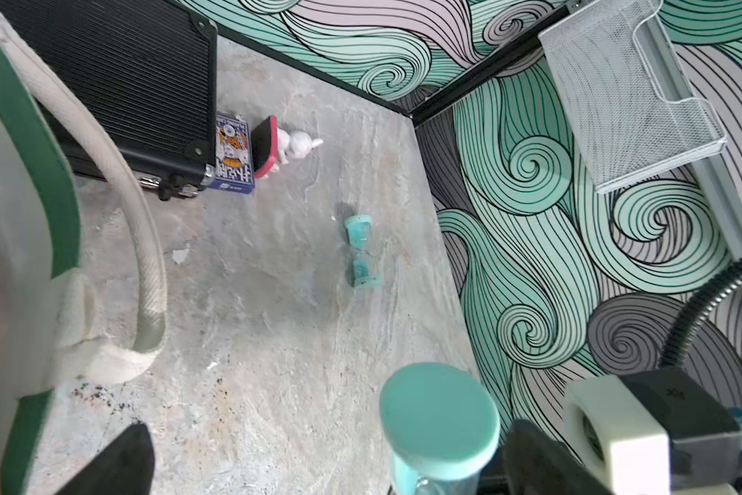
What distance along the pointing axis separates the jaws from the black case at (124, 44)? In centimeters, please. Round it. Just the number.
33
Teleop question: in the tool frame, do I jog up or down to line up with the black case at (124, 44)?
up
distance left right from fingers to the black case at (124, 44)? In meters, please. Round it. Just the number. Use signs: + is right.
-0.20
